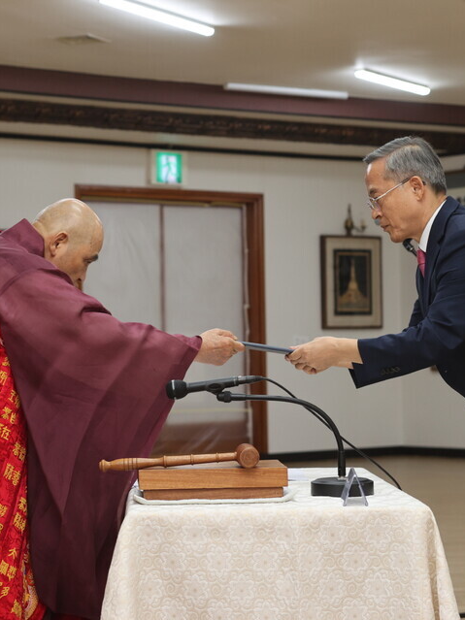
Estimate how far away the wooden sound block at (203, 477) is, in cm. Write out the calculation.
Edge pixels: (138, 485), (289, 478)
Real span parallel to the image plane ≈ 31.2 cm
Apparent span = √((289 − 138)² + (485 − 478)²) = 151 px
Focal length ≈ 990 px
Depth = focal length × real span / apparent span = 990 × 31.2 / 151 = 204.6 cm
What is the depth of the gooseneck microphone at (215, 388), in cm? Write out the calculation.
Edge pixels: (165, 385), (264, 379)
Real span parallel to the image plane ≈ 21.5 cm
Apparent span = √((264 − 165)² + (385 − 379)²) = 99 px
Depth = focal length × real span / apparent span = 990 × 21.5 / 99 = 215.0 cm
